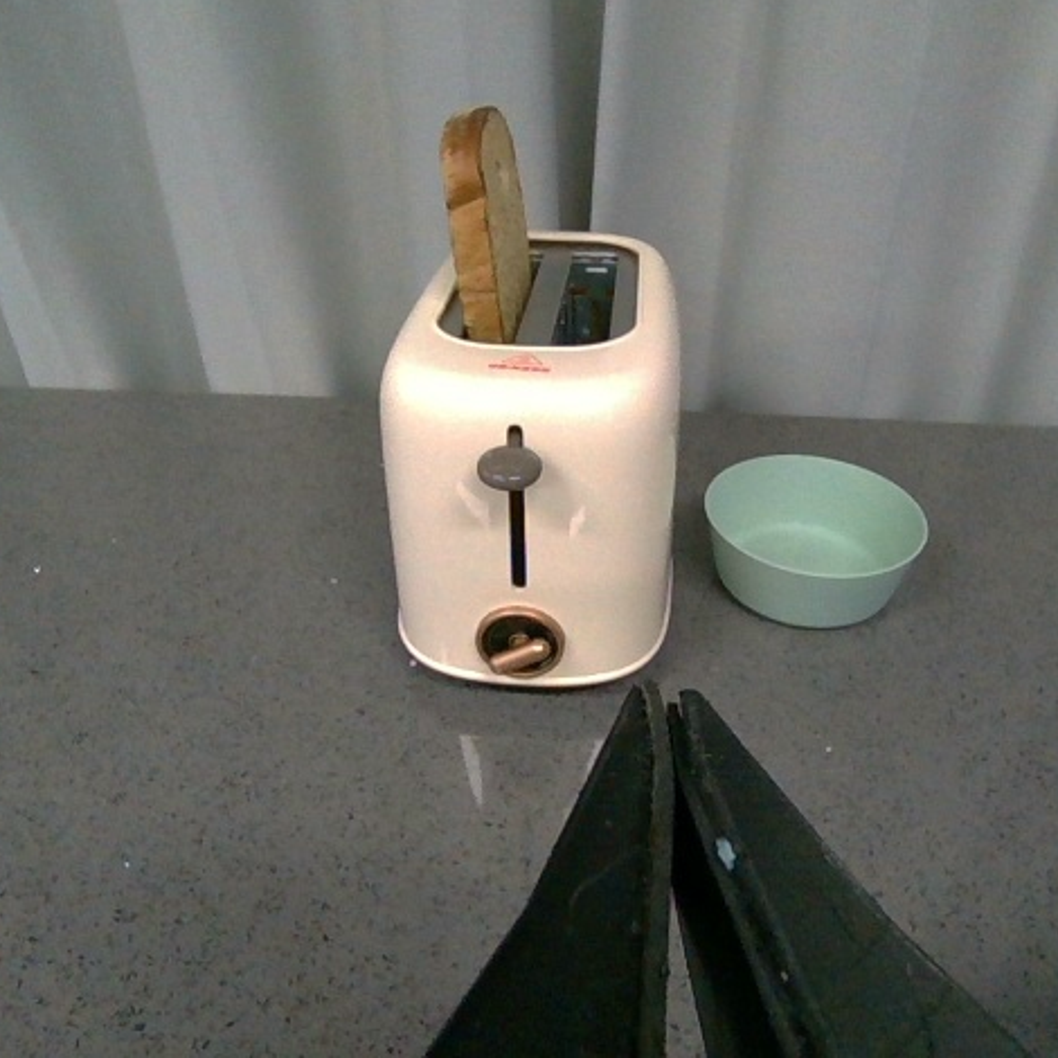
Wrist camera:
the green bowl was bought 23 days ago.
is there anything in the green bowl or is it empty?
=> it's empty
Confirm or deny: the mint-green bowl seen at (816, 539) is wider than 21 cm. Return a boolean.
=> False
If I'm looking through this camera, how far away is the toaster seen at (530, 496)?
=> 35.2 cm
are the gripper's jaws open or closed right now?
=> closed, or very nearly
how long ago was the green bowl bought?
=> 23 days ago
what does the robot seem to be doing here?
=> it seems to be making toast with a slice of bread.
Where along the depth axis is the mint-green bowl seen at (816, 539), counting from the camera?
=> 53.1 cm
